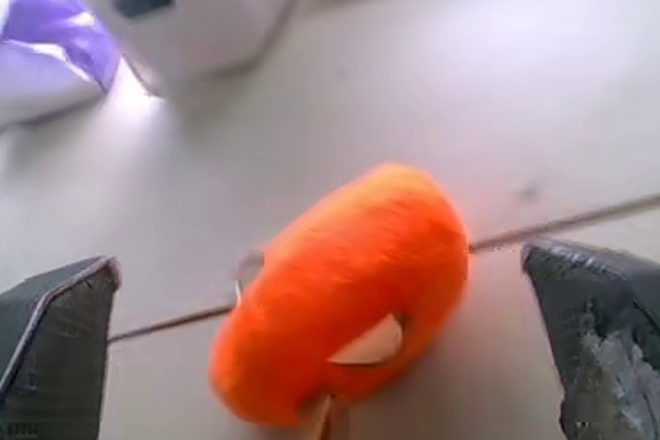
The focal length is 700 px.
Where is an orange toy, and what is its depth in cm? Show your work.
Pixel: (346, 286)
Edge pixels: (238, 418), (443, 192)
Span in the image = √((443 − 238)² + (418 − 192)²) = 305 px
Real span ≈ 8.5 cm
Depth = focal length × real span / span in the image = 700 × 8.5 / 305 = 19.5 cm
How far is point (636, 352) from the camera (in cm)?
7.2
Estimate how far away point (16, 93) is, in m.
0.468
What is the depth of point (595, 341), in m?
0.081
